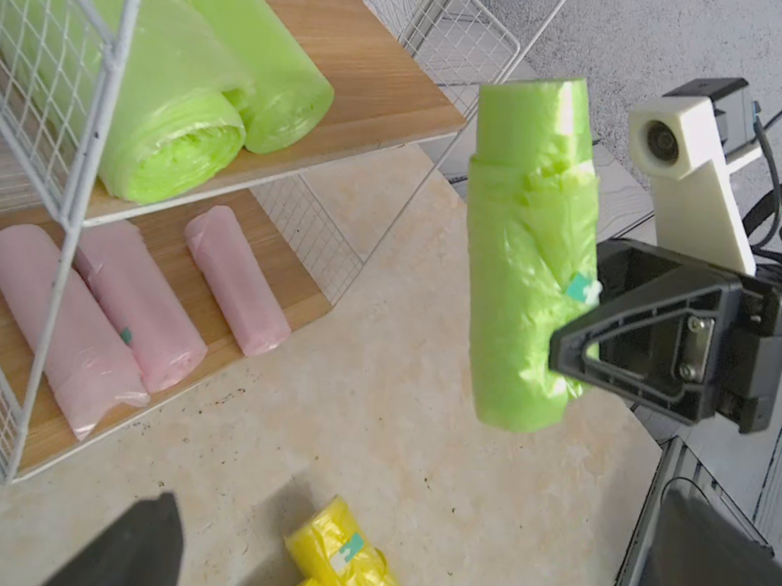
1. How far off is the yellow roll at (336, 557) from the hand's fingertips?
32.1 centimetres
2. How far off is the green roll at (533, 181) from the hand's fingertips?
11.9 centimetres
